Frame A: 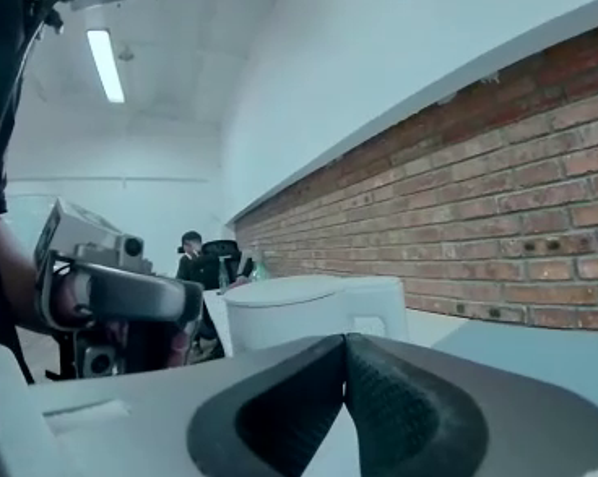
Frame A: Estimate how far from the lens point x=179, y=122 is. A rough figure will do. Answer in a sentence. Point x=179, y=122 sits about 3199 mm away.
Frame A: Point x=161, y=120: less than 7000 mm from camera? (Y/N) Y
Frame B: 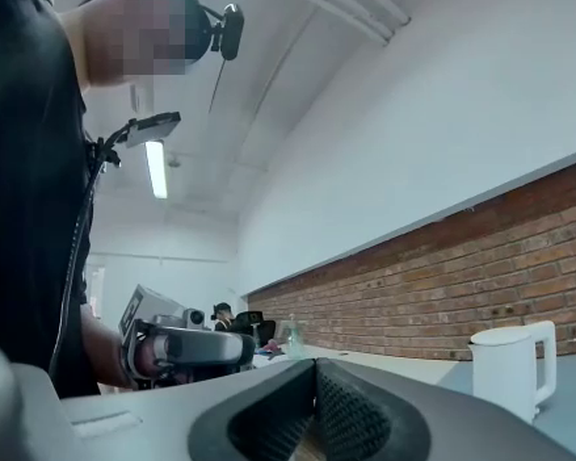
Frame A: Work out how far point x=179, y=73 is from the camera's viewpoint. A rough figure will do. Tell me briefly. Around 2383 mm.
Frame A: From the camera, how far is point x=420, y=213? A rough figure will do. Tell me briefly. Around 713 mm.
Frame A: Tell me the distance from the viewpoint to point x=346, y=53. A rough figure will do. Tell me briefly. About 782 mm.
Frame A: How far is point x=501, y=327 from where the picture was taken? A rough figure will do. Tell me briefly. 471 mm from the camera.
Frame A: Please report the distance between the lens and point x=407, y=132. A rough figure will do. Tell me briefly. 729 mm.
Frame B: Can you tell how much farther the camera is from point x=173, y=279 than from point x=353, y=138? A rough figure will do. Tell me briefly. Around 1776 mm, I think.
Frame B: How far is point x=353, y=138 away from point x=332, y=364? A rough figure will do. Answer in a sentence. The distance is about 1410 mm.
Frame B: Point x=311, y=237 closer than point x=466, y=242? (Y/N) N
